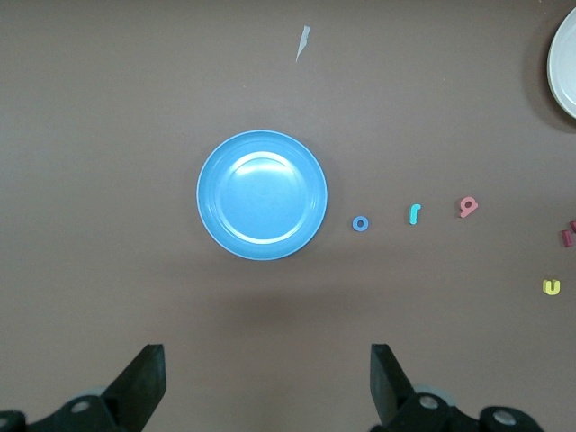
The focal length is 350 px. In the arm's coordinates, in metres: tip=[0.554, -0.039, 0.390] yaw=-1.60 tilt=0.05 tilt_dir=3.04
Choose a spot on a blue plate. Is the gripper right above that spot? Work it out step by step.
Blue plate: pixel (263, 191)
Spot straight below the gripper: (285, 224)
Offset right in the picture ≈ -0.034 m
Offset up in the picture ≈ 0.053 m
Picture right, in the arm's axes = (cos(yaw), sin(yaw)) = (cos(-1.60), sin(-1.60)) = (-0.029, -1.000)
Picture up, in the arm's axes = (-sin(yaw), cos(yaw)) = (1.000, -0.029)
Move = offset right × picture right + offset up × picture up = -0.034 × (-0.029, -1.000) + 0.053 × (1.000, -0.029) = (0.054, 0.032) m
Target = tip + move = (0.554, -0.039) + (0.054, 0.032) = (0.608, -0.007) m
Length of the move = √(0.054² + 0.032²) = 0.063 m
Lined up (within 0.02 m)? 0.063 ≥ 0.02, so no
